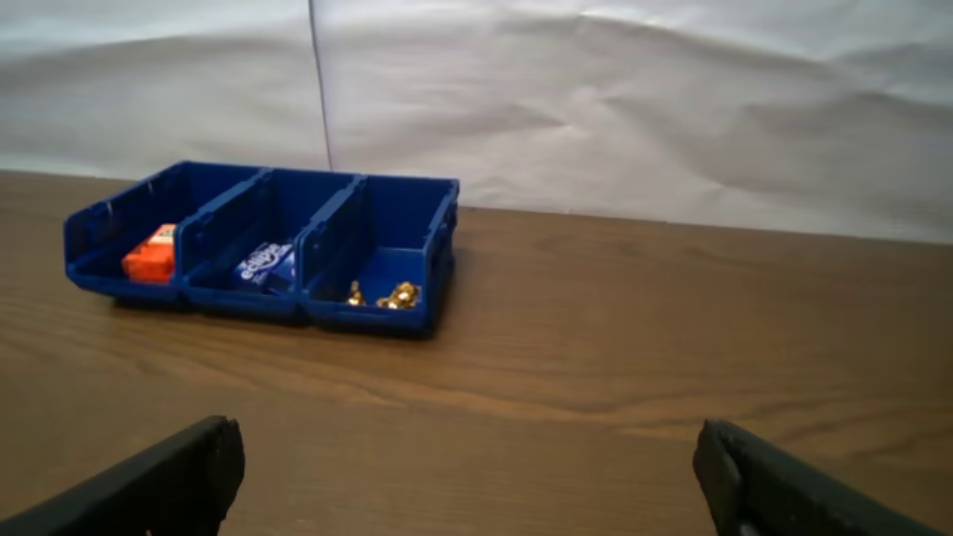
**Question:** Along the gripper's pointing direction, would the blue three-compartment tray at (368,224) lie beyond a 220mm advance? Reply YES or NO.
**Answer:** YES.

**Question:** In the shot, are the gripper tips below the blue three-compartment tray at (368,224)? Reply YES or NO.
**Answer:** YES.

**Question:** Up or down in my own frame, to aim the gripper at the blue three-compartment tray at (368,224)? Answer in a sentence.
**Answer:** You'd move down.

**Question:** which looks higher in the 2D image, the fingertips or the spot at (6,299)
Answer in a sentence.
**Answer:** In the 2D image, the spot at (6,299) appears higher than the fingertips.

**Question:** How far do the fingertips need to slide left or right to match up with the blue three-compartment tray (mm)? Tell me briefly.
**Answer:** 112mm left, roughly.

